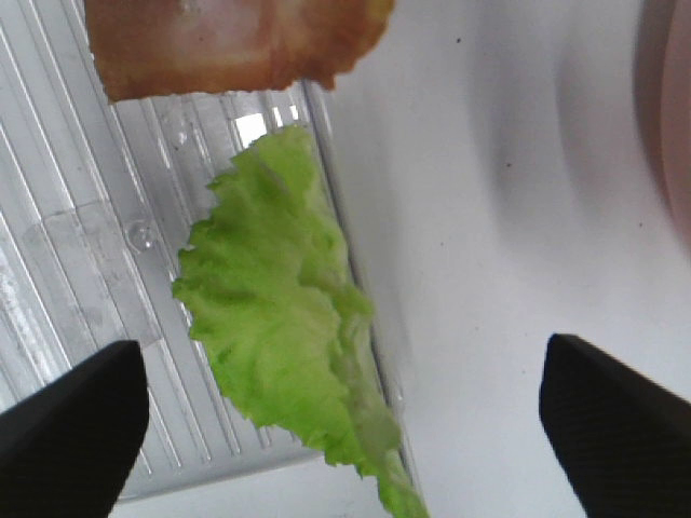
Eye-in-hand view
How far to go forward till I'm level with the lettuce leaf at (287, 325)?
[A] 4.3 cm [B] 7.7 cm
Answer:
[A]
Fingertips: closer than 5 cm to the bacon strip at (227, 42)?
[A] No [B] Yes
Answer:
[A]
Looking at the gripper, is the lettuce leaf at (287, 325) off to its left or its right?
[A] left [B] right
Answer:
[A]
